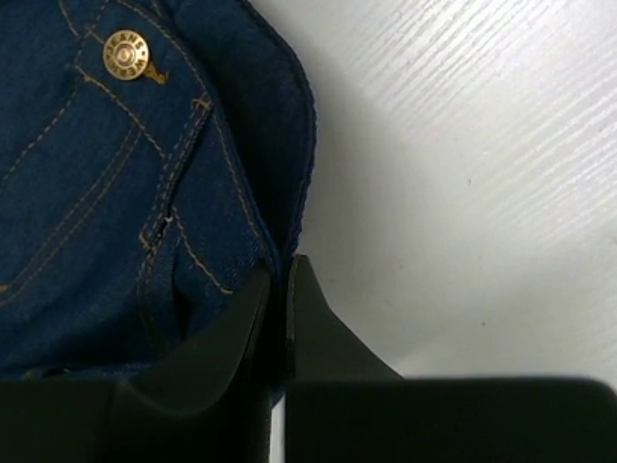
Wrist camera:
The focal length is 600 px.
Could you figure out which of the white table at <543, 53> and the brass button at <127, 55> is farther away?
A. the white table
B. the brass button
B
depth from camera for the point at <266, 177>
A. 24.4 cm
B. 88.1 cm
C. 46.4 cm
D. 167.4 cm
A
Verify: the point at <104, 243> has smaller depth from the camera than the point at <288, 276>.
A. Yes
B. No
B
